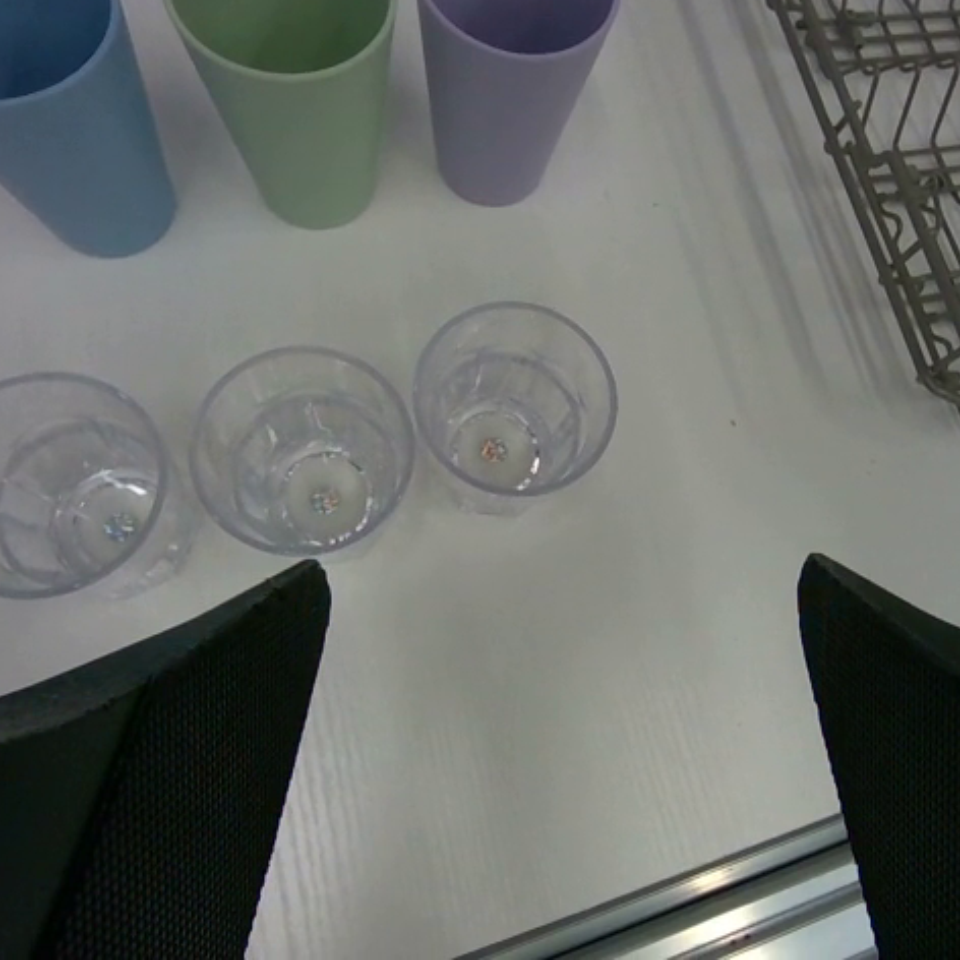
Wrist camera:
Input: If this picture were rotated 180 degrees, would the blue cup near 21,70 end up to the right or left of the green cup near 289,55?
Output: Right
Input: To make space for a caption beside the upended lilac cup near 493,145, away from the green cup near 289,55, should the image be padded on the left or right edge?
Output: Right
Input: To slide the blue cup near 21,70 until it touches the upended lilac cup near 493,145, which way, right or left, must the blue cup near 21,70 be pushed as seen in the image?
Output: Right
